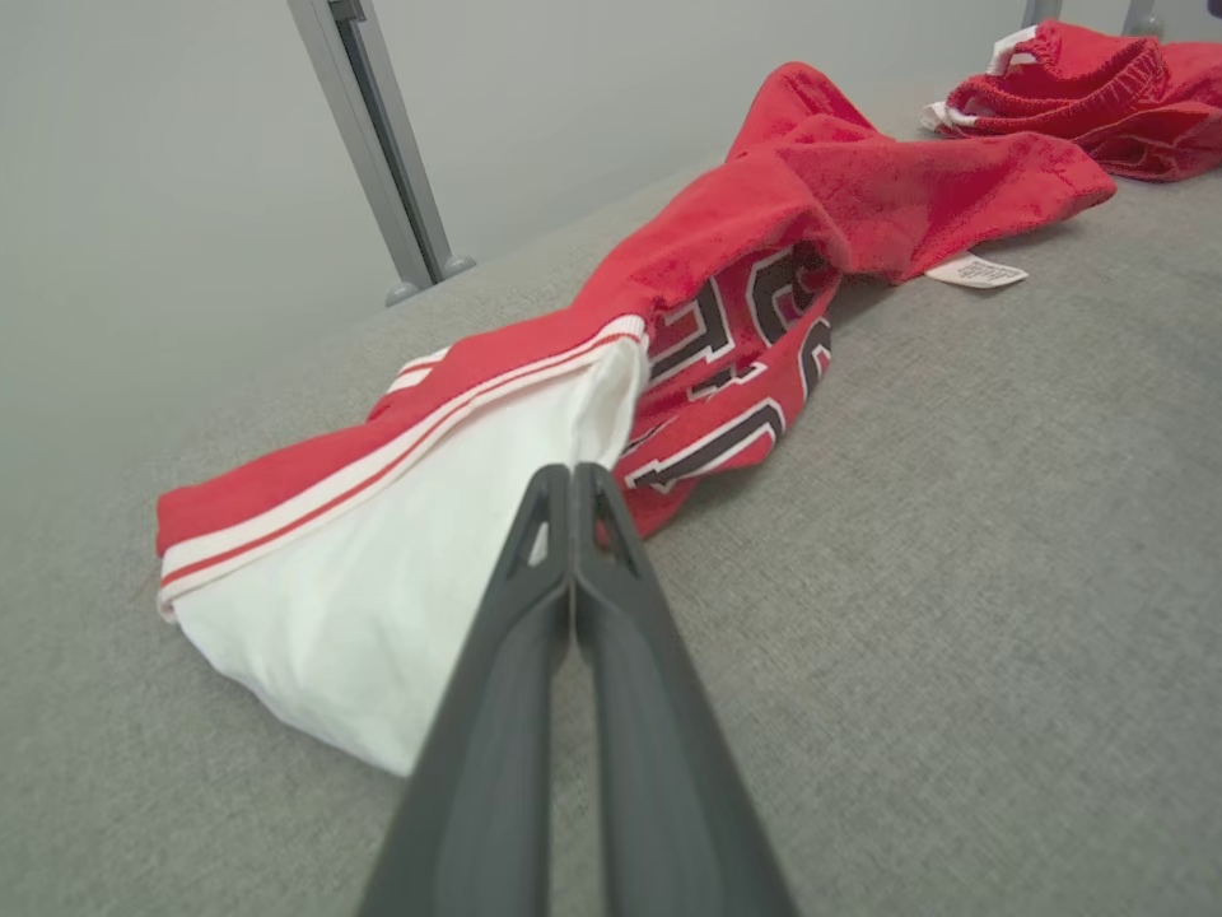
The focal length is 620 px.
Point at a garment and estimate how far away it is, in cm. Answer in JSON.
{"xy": [330, 545], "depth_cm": 16.2}
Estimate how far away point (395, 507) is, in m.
0.158
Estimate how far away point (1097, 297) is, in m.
0.237
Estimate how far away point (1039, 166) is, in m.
0.268
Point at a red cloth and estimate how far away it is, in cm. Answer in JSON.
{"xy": [806, 231], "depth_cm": 19.8}
